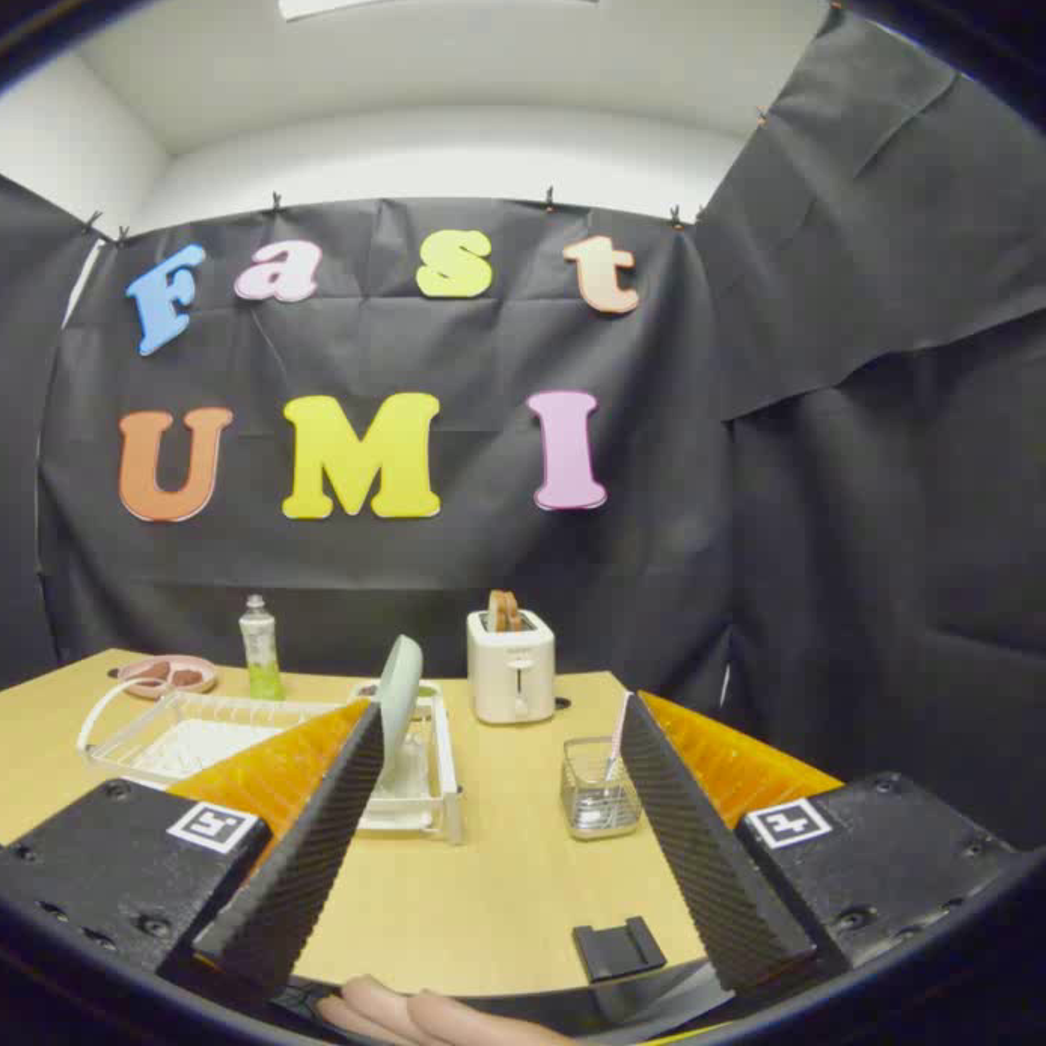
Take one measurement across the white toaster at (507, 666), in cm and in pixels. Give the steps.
Real size ≈ 13.0 cm
Edges: (467, 666), (553, 666)
Size in pixels = 553 - 467 = 86 px
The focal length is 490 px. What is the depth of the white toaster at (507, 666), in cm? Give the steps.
Depth = focal length · real size / size in pixels = 490 · 13.0 / 86 = 74.1 cm
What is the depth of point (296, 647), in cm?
98.0
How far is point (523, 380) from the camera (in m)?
1.093
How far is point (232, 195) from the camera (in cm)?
102.0
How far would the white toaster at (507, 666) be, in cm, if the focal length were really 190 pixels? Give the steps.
Depth = focal length · real size / size in pixels = 190 · 13.0 / 86 = 28.7 cm
